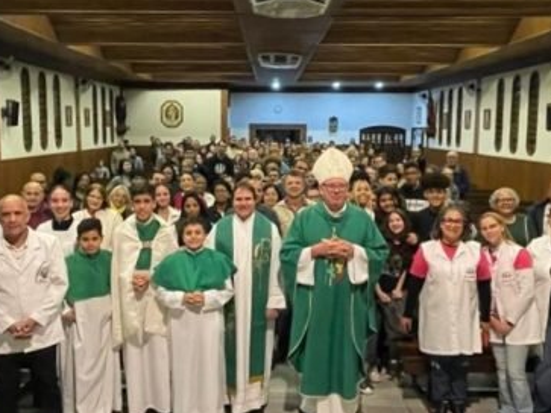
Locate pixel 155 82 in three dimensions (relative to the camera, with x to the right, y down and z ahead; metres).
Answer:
(-3.66, -3.77, 19.12)

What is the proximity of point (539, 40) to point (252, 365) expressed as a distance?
758cm

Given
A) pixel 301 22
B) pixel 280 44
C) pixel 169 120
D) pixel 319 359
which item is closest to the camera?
pixel 319 359

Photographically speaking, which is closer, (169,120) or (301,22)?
(301,22)

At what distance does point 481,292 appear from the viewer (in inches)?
153

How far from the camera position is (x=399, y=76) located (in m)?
17.7

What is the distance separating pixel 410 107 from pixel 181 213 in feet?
62.1

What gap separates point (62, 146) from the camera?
13.9m

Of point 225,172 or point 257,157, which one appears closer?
point 225,172

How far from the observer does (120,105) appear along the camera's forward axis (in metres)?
18.9

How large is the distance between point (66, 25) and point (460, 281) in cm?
769

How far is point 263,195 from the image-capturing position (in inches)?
226

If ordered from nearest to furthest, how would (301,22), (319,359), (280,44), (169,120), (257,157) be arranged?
(319,359)
(301,22)
(280,44)
(257,157)
(169,120)

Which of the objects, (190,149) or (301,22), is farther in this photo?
(190,149)

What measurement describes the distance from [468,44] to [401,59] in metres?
3.30

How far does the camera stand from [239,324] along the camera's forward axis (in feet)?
12.8

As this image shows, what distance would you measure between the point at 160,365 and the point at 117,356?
275 millimetres

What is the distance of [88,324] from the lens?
11.9ft

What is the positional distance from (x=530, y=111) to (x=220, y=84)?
31.9 ft

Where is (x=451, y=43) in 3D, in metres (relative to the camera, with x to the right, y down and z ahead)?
(2.80, -2.61, 10.35)

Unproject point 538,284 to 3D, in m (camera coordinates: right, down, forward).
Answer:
(1.54, 0.46, 3.89)

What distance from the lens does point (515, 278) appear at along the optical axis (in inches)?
152

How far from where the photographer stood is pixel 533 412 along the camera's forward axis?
4059mm
